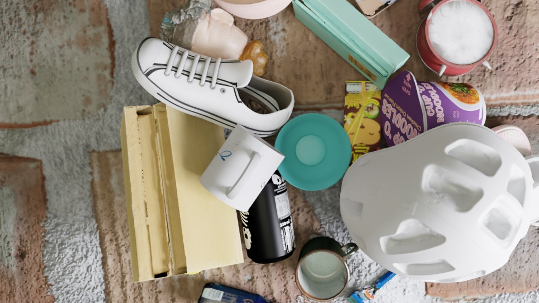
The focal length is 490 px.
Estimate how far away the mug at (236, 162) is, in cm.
68.4
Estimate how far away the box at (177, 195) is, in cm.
73.1
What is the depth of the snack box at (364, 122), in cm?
78.9
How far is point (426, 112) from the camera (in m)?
0.670
